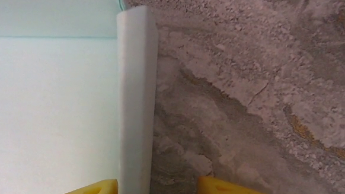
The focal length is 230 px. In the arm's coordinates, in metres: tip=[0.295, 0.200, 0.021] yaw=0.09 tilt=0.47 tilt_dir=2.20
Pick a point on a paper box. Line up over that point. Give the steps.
Paper box: pixel (36, 125)
Spot straight below the gripper: (162, 183)
Offset right in the image ~ -0.061 m
Offset up in the image ~ 0.025 m
Image right, in the arm's axes = (cos(yaw), sin(yaw)) = (cos(0.09), sin(0.09)) = (0.996, 0.090)
Image up, in the arm's axes = (-sin(yaw), cos(yaw)) = (-0.090, 0.996)
Move = offset right * image right + offset up * image up = -0.061 * (0.996, 0.090) + 0.025 * (-0.090, 0.996) = (-0.063, 0.019) m
Goal = tip + move = (0.295, 0.200) + (-0.063, 0.019) = (0.232, 0.219) m
Distance to move = sqrt((-0.063)**2 + 0.019**2) = 0.066 m
Lined up already (within 0.02 m)? 0.066 >= 0.02, so no
